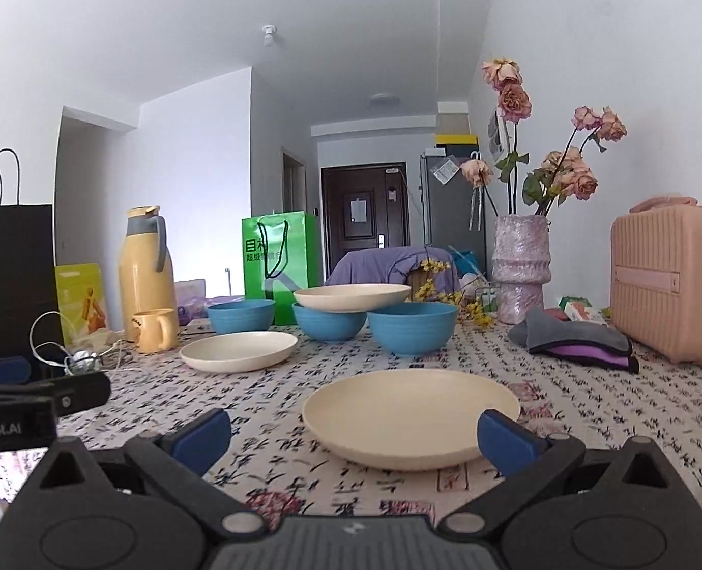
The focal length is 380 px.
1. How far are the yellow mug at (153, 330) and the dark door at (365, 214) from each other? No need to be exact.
183 inches
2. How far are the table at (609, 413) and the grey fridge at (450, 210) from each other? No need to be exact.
123 inches
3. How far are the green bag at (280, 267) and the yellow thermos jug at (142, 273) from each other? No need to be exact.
13 inches
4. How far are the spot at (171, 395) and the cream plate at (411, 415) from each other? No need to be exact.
12 inches
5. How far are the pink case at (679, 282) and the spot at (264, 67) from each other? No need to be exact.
140 inches
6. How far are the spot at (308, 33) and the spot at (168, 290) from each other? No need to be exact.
104 inches
